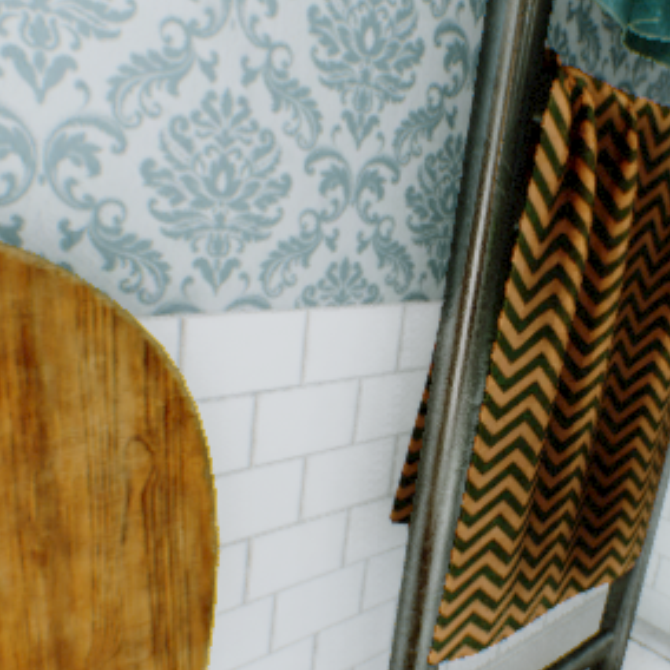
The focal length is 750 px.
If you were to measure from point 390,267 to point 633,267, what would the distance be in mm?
524

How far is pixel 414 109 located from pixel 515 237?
270 millimetres

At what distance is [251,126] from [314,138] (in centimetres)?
11

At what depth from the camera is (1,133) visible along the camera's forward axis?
0.95m

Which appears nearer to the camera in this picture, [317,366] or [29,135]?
[29,135]

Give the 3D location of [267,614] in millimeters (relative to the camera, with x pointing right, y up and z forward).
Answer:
(-114, -511, 1390)

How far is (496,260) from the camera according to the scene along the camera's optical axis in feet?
3.91

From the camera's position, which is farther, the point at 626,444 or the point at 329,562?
the point at 626,444

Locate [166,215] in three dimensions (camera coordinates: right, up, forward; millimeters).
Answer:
(-211, 153, 1085)

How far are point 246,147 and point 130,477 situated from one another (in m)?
0.48

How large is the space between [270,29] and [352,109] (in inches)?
6.9

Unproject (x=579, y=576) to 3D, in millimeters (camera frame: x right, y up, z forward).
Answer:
(571, -569, 1660)

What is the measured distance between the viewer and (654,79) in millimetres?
1714

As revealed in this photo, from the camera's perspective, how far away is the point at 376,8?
120 centimetres

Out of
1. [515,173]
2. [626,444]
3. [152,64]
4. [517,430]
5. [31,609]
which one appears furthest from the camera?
[626,444]

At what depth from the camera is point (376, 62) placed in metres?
1.22

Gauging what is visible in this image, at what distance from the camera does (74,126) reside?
0.99m

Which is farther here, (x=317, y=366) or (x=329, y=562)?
(x=329, y=562)

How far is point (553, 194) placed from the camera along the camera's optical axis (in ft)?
3.91

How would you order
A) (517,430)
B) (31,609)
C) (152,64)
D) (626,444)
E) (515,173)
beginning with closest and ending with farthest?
1. (31,609)
2. (152,64)
3. (515,173)
4. (517,430)
5. (626,444)

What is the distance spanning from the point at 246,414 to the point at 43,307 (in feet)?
1.37

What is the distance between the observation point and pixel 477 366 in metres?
1.23

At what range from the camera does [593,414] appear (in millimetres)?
1459
